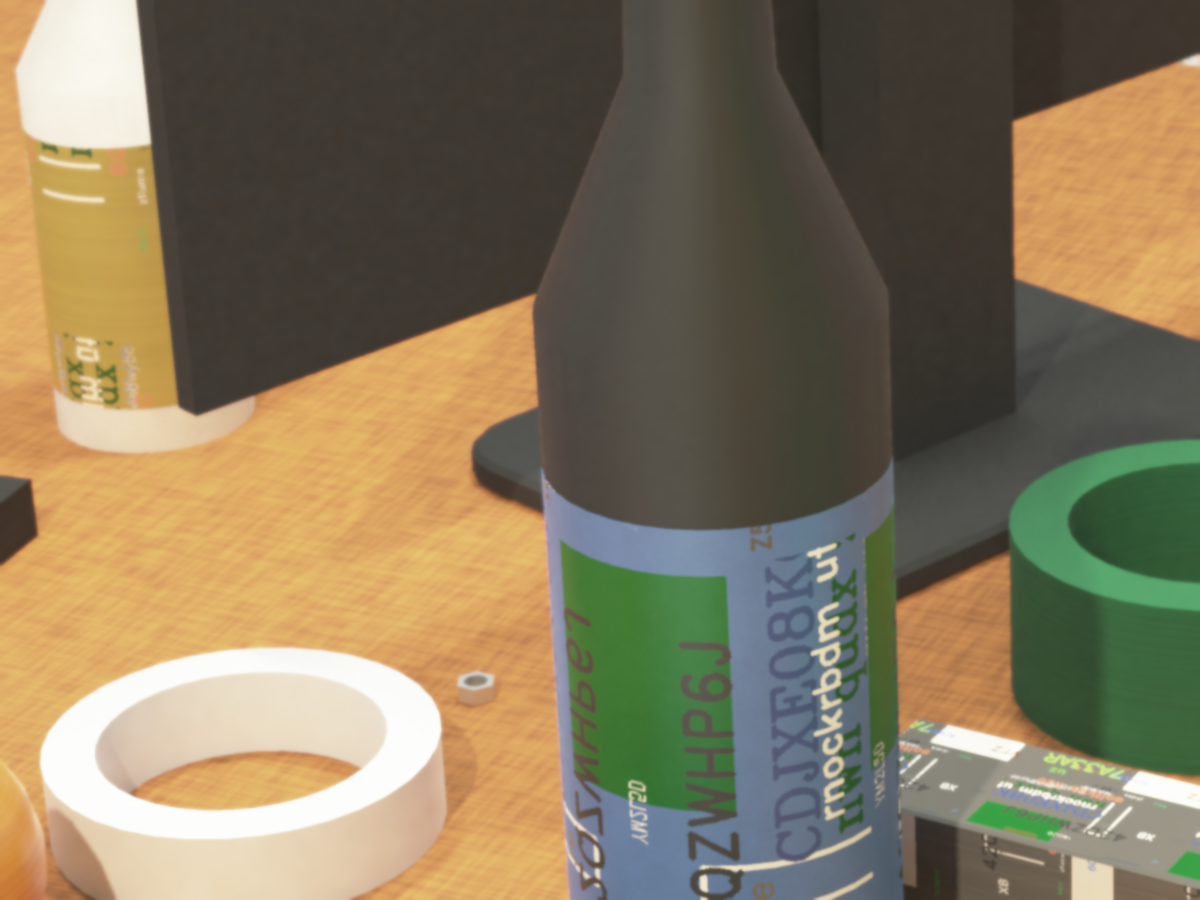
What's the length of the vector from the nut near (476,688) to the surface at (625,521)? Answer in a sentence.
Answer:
The distance is about 25.8 centimetres.
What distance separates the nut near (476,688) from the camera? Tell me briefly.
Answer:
Somewhere near 106.7 centimetres.
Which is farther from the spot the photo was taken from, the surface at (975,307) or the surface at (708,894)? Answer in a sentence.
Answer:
The surface at (975,307) is farther.
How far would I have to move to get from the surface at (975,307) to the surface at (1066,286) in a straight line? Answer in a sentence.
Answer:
The distance is about 15.2 centimetres.
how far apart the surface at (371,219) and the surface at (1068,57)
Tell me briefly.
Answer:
Approximately 27.3 centimetres.
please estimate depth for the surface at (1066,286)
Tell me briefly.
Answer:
Around 132.7 centimetres.
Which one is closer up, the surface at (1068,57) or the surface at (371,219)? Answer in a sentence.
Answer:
Pretty sure it's the surface at (371,219).
